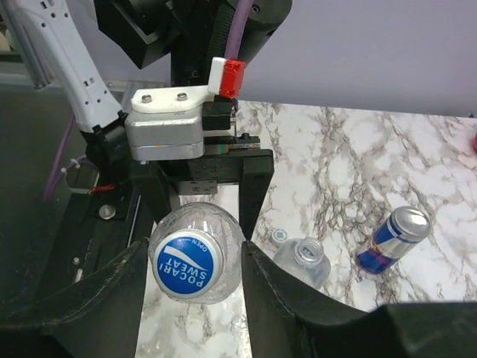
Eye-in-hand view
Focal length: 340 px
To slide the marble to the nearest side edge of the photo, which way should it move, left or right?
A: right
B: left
A: right
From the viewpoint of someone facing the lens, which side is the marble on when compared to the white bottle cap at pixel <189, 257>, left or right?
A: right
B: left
B: left
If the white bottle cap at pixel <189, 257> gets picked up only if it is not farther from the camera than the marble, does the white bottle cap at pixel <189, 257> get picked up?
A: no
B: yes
B: yes
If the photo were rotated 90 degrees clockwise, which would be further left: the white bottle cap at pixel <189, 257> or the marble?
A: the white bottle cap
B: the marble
A: the white bottle cap
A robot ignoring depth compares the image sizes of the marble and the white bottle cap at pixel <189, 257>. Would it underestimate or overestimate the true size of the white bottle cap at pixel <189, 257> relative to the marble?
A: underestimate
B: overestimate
B: overestimate
